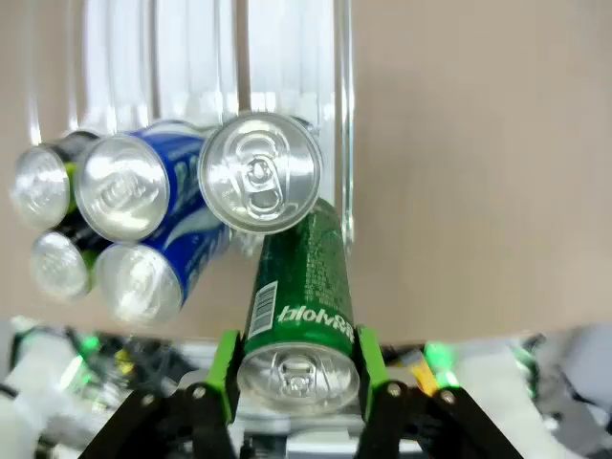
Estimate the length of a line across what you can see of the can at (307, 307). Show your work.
Real span ≈ 4.2 cm
Opposite edges: (249, 313), (350, 303)
Span in the image = sqrt((350 - 249)^2 + (313 - 303)^2) = 101 px
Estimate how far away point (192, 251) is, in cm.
18.5
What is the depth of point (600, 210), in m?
0.284
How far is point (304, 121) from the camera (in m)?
0.257
